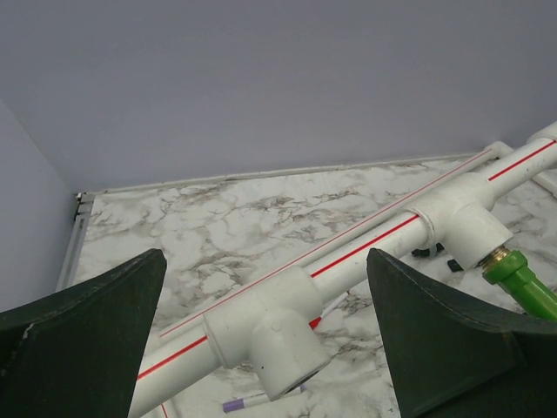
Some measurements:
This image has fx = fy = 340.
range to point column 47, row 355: 75mm
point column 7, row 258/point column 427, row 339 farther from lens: Point column 7, row 258
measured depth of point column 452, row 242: 220mm
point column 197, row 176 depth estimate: 786mm
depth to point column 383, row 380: 520mm
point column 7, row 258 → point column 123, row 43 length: 394mm
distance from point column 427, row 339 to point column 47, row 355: 91mm
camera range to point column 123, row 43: 531mm
